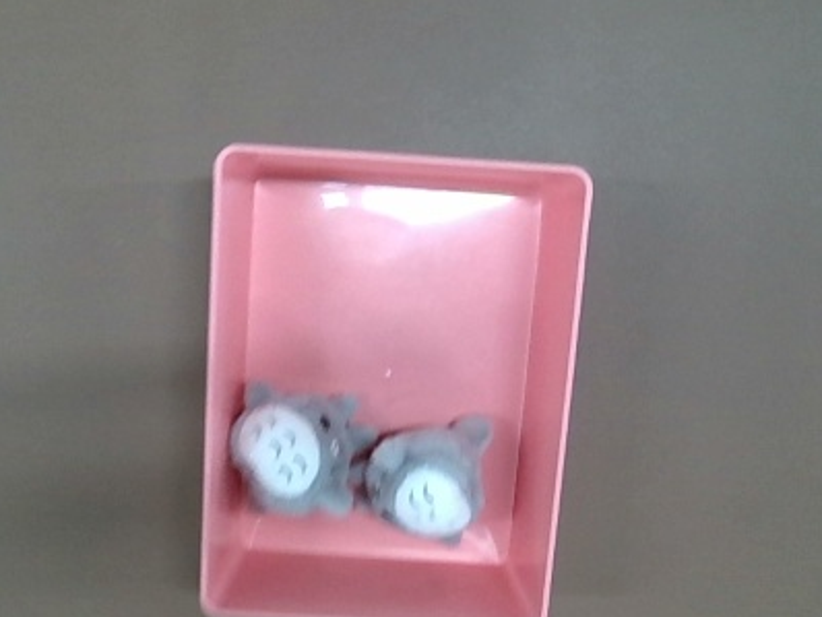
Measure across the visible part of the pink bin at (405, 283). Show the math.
Physical size ≈ 24.4 cm
Opposite edges: (206, 380), (569, 404)
Size in pixels = √((569 - 206)² + (404 - 380)²) = 364 px
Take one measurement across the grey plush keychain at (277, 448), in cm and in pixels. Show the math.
Physical size ≈ 9.1 cm
Opposite edges: (230, 441), (352, 460)
Size in pixels = √((352 - 230)² + (460 - 441)²) = 123 px
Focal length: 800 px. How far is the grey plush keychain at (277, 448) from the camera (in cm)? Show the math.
Depth = focal length · physical size / size in pixels = 800 · 9.1 / 123 = 59.2 cm
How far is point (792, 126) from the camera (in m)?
0.59
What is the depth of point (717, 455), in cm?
62.9
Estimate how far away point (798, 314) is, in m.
0.61
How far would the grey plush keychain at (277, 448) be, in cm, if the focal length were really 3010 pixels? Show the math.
Depth = focal length · physical size / size in pixels = 3010 · 9.1 / 123 = 222.7 cm
